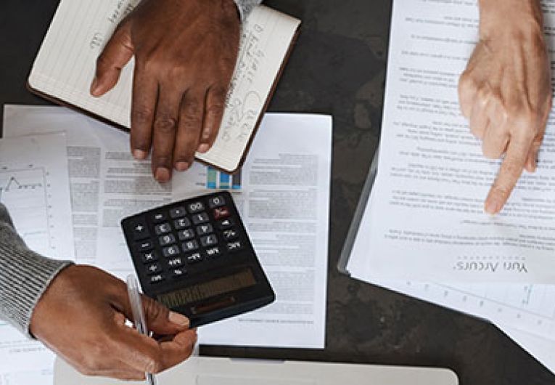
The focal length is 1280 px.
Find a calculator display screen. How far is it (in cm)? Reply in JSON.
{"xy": [208, 289], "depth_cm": 110.3}
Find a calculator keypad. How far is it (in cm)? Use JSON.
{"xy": [186, 237], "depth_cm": 112.7}
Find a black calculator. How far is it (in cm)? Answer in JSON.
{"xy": [198, 258], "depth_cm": 112.1}
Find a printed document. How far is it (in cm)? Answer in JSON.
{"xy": [259, 199], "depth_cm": 115.5}
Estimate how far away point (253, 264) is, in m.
1.120
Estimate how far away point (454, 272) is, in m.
1.131
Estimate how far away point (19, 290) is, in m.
1.014
